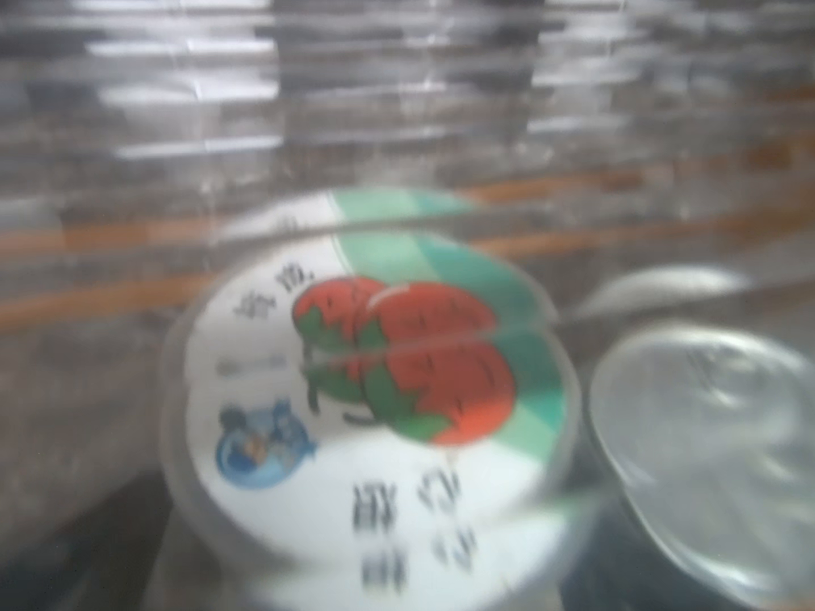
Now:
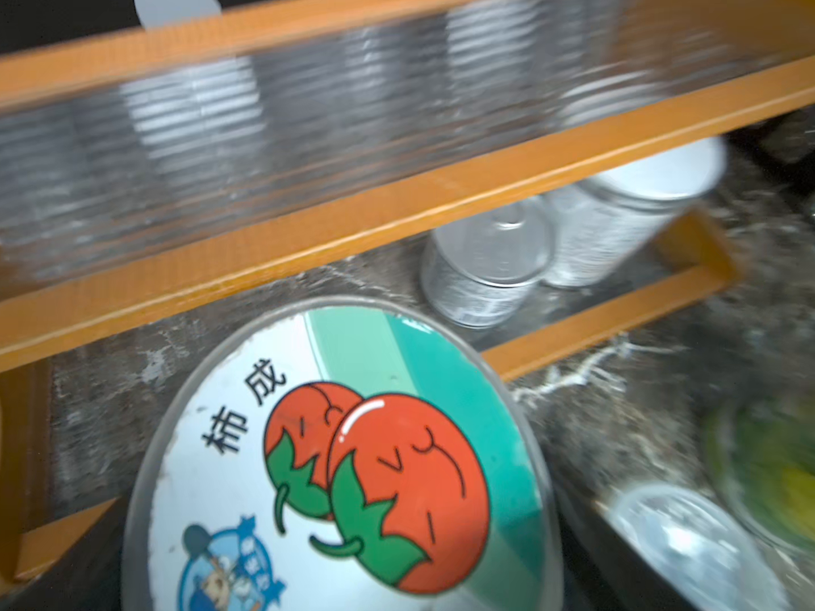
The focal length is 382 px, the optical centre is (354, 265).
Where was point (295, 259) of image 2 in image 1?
moved
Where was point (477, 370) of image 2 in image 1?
moved
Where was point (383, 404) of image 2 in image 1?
moved
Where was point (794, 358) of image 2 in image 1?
out of view
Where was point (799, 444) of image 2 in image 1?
out of view
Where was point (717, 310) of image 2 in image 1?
out of view
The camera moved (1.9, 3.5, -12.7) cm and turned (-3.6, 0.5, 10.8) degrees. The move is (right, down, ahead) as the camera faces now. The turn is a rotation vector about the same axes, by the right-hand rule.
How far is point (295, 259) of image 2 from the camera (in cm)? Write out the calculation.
In image 1: it moved, so can't triangulate
Estimated depth ≈ 12.9 cm
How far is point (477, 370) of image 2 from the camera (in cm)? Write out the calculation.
In image 1: it moved, so can't triangulate
Estimated depth ≈ 8.1 cm
